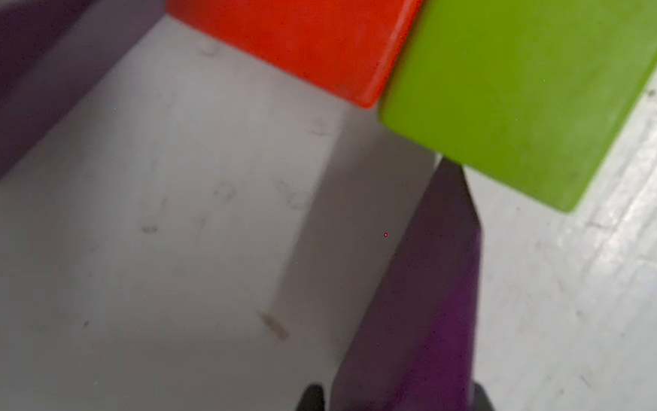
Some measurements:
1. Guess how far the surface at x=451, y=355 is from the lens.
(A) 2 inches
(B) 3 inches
B
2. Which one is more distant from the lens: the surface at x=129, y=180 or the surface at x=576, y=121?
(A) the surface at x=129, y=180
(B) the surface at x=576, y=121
A
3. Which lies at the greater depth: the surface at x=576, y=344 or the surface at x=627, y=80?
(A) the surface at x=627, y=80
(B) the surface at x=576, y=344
B
